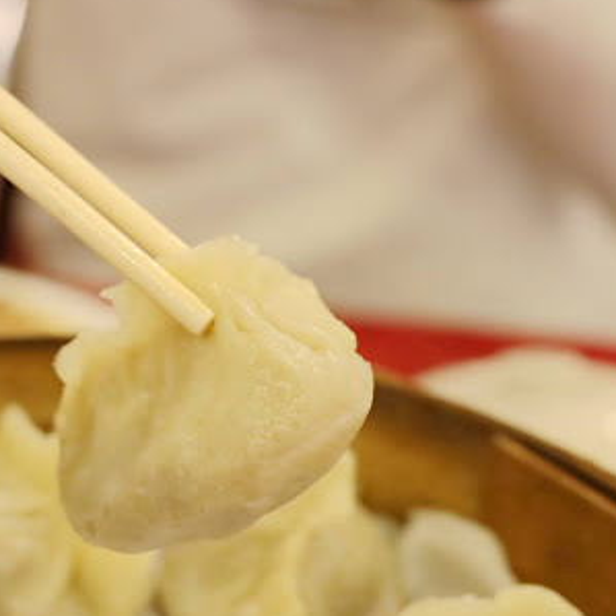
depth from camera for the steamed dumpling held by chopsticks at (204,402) About 32.7 centimeters.
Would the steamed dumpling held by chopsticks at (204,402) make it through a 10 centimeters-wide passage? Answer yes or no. Yes
